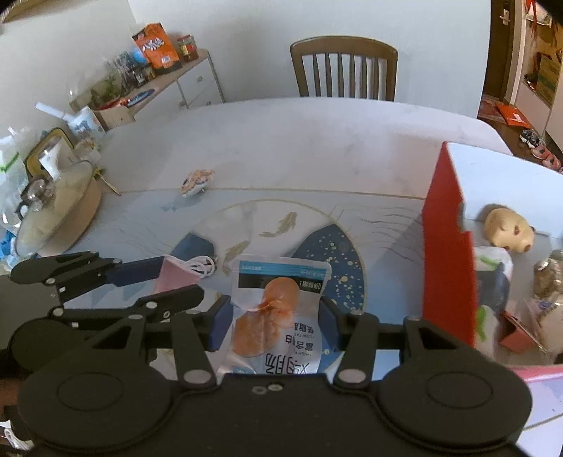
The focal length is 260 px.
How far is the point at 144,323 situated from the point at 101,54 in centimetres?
124.8

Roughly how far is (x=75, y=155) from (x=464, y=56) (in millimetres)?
1448

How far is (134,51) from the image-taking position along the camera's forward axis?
33.60 inches

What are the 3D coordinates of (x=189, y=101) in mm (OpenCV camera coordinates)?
(-361, -584, 949)

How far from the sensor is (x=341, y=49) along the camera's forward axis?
835 mm

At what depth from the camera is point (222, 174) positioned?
40.6cm

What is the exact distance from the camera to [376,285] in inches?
9.93

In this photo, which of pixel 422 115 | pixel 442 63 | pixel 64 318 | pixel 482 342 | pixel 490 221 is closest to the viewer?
pixel 64 318

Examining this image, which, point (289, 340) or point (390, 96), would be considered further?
point (390, 96)

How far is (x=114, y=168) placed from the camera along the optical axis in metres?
0.518

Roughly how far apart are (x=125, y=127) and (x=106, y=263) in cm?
71.7

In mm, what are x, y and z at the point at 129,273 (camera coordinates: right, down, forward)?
(-112, 26, 177)

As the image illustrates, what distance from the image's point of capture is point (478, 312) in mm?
161

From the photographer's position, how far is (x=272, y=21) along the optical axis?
32.30 inches

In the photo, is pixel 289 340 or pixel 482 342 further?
pixel 482 342

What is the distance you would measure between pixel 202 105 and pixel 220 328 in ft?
3.883

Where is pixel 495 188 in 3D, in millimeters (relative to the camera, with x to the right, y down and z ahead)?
(251, -58, 215)

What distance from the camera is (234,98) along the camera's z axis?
1203 mm

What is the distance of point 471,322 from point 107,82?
120.8cm

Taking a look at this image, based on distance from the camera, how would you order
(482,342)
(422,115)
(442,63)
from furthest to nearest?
1. (442,63)
2. (422,115)
3. (482,342)

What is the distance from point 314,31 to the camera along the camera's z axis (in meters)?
0.828

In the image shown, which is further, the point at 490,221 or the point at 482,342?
the point at 490,221

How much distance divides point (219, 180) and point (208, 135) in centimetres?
16.2
